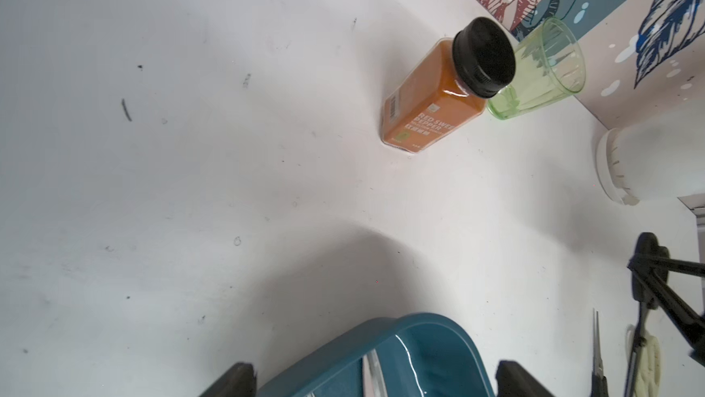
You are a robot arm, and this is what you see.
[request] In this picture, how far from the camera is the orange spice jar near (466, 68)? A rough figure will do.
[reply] 17 centimetres
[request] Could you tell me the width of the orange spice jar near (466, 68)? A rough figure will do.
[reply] 5 centimetres
